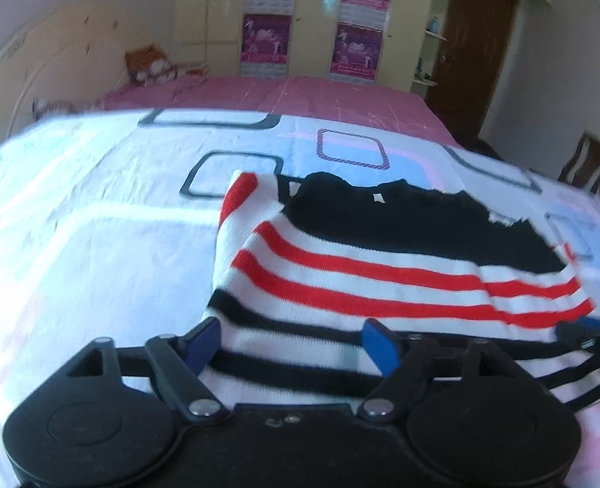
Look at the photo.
The estimated depth of point (169, 244) from the camera is 23.8 centimetres.
Comparing point (342, 391) and point (500, 183), the more distant object is point (500, 183).
From the viewpoint of this photo, point (272, 155) is 36.8 centimetres away.
The distance from the camera to point (258, 11) exceeds that to point (445, 338) by 154.3 centimetres.
In the real scene, point (169, 244) and point (272, 155) are separated by 19.0 centimetres, point to point.
A string stretched from point (342, 391) to point (500, 183) would measure 47.9 centimetres.
